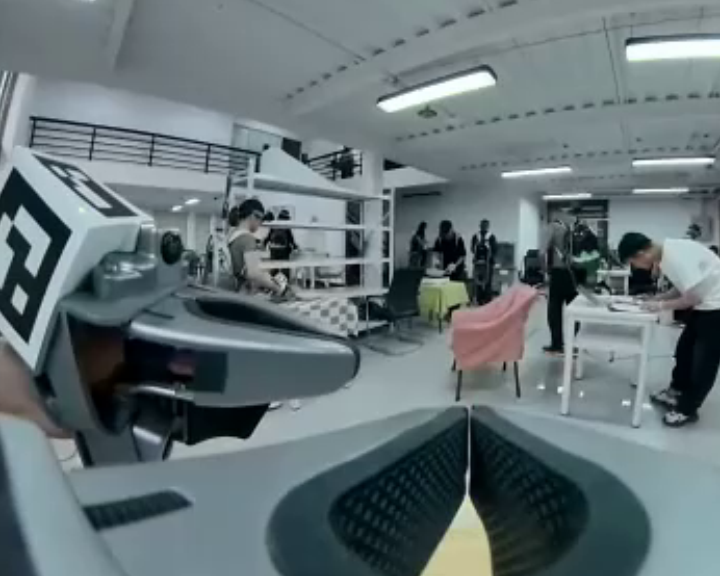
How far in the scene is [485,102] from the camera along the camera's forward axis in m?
3.005

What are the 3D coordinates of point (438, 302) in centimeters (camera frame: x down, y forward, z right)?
(19.8, 400.3, 98.5)

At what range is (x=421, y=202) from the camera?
205.74 inches

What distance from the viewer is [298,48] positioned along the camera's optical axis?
7.922 feet

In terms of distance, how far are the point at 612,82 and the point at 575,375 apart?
291.1 cm

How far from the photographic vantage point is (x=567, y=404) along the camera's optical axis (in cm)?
180.5

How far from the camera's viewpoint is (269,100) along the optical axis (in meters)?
3.533

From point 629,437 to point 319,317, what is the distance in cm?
229.8

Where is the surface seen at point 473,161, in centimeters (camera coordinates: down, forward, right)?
(-197.6, 438.7, 165.8)

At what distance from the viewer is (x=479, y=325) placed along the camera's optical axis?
2.218 m

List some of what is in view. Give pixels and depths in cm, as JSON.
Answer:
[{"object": "white table", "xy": [610, 317], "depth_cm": 149.7}]

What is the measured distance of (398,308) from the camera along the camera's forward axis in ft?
11.346

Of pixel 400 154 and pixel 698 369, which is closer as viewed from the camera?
pixel 698 369

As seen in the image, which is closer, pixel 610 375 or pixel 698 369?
pixel 698 369

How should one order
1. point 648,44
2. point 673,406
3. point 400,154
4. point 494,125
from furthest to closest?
1. point 400,154
2. point 494,125
3. point 673,406
4. point 648,44

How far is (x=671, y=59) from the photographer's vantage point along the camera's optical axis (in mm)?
1310

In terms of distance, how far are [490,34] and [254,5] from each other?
1.700m

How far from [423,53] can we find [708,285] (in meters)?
2.595
